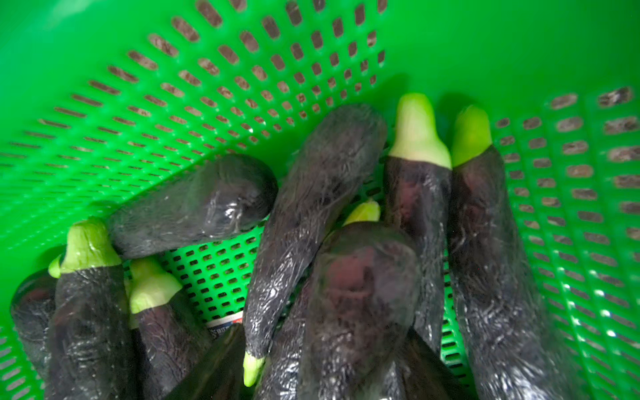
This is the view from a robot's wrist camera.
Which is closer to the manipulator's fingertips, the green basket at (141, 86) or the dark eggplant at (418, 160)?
the dark eggplant
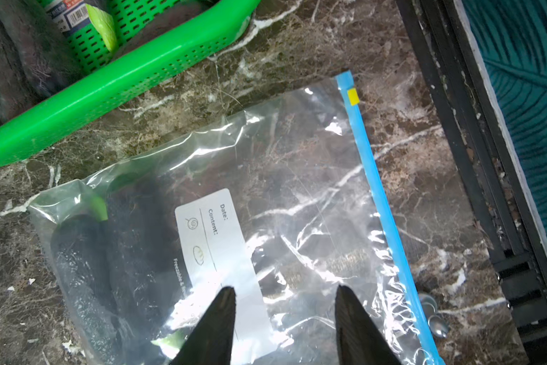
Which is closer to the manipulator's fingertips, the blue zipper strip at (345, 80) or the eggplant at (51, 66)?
the blue zipper strip
